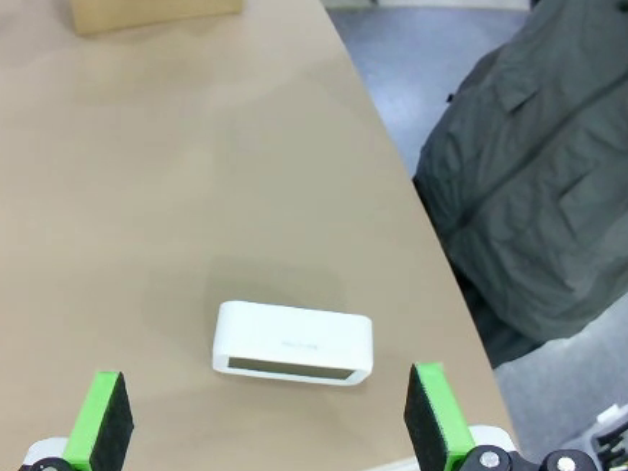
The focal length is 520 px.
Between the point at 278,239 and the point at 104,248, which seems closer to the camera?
the point at 104,248

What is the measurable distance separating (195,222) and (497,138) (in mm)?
369

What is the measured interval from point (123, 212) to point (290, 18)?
15.51 inches

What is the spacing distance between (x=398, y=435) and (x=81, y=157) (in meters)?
0.451

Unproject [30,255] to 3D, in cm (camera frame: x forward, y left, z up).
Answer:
(48.5, 29.0, -2.1)

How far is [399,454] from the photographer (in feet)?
1.520

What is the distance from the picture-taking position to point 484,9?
2421mm

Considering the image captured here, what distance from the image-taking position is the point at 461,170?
670 mm

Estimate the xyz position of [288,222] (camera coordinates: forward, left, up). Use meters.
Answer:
(0.561, 0.027, 0.014)

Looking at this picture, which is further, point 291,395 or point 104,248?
point 104,248

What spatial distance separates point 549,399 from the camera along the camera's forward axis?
1508 millimetres

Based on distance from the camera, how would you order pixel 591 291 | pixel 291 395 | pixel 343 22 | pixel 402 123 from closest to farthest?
pixel 291 395
pixel 591 291
pixel 402 123
pixel 343 22

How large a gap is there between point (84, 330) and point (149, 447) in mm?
128

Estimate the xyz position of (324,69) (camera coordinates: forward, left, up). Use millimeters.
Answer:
(685, -17, 223)

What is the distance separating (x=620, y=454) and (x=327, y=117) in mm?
1494

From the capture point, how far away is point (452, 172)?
2.250 feet

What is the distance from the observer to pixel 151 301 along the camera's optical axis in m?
0.490

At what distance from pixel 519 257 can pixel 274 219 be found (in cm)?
30.8

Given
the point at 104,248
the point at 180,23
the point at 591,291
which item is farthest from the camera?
the point at 180,23

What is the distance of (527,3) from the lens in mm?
2574

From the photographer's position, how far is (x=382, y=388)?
1.617 feet

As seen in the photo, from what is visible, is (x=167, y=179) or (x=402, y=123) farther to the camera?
(x=402, y=123)

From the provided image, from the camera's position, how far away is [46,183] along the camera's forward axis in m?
0.528
